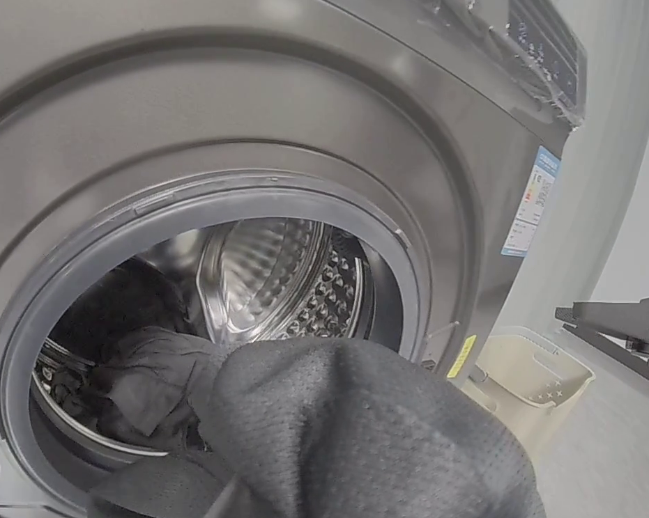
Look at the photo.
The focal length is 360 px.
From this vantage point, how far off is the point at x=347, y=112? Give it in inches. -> Approximately 7.3 inches.
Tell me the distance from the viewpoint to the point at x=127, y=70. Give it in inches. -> The point at x=127, y=70 sits about 4.8 inches away.
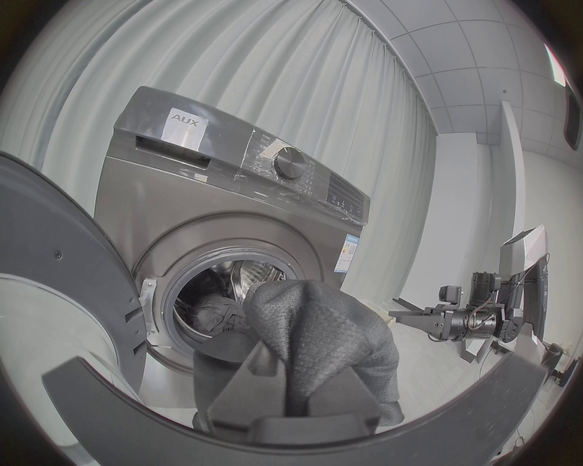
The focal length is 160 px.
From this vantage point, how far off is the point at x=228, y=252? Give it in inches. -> Approximately 10.4 inches.
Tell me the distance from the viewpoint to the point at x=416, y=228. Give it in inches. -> The point at x=416, y=228 sits about 68.6 inches away.
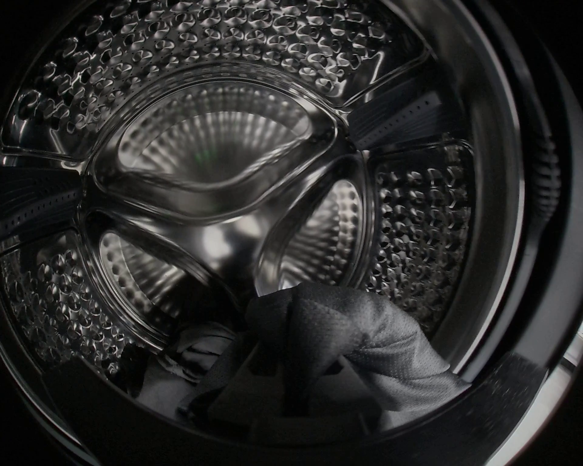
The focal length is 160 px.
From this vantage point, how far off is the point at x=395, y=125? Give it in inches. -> Approximately 5.1 inches.
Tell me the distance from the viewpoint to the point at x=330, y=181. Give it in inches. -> The point at x=330, y=181 sits about 8.9 inches away.
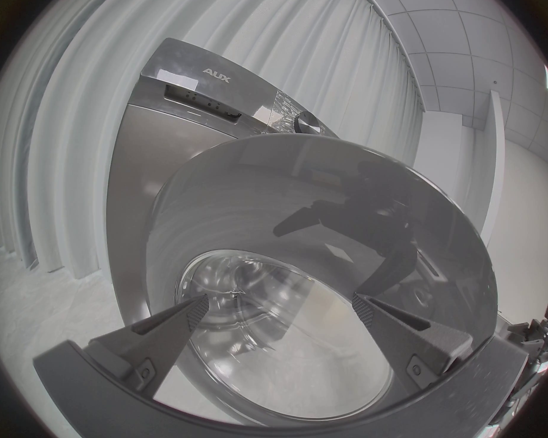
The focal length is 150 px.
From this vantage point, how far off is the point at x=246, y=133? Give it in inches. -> Approximately 9.0 inches.
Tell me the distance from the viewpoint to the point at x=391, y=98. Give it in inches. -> The point at x=391, y=98 sits about 40.7 inches away.
